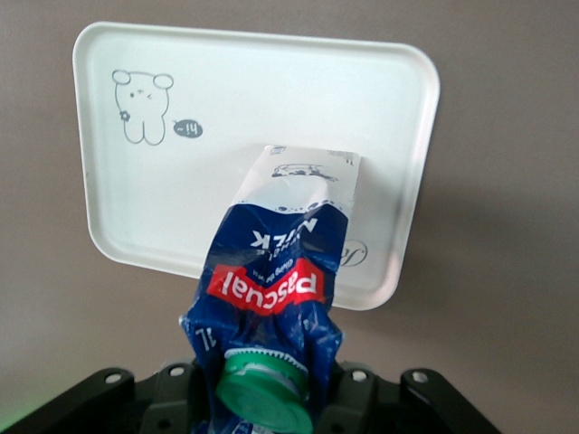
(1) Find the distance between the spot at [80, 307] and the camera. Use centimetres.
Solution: 40.7 cm
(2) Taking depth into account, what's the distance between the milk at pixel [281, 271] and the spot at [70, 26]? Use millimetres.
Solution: 323 mm
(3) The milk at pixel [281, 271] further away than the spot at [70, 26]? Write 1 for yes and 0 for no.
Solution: 0
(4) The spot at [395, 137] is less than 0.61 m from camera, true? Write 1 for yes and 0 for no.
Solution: 1
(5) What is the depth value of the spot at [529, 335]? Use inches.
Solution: 11.9 in
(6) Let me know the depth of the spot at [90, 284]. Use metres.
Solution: 0.393 m
